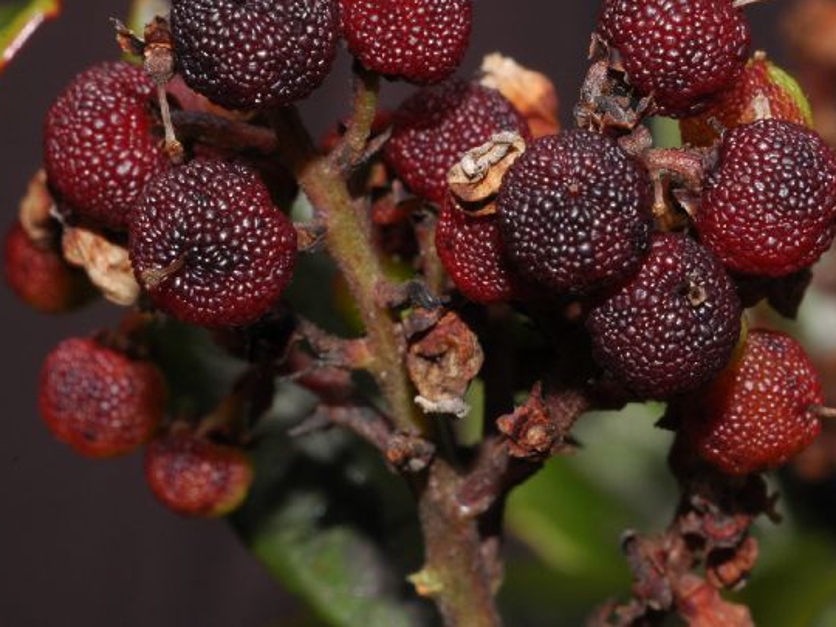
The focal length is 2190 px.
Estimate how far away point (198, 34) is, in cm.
11.0
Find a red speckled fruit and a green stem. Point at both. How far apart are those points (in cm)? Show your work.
Red speckled fruit: pixel (211, 243), depth: about 11.1 cm
Green stem: pixel (352, 263), depth: about 12.0 cm
Gap in the image plane: about 0.7 cm
Depth gap = 12.0 - 11.1 = 0.9 cm
Total distance = sqrt(gap in the image plane^2 + depth gap^2) = sqrt(0.7^2 + 0.9^2) = 1.1 cm
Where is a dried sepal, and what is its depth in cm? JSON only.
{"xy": [524, 92], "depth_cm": 13.0}
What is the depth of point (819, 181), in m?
0.111
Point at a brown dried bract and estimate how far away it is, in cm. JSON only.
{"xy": [445, 364], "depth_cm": 11.6}
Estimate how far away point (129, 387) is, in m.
0.130
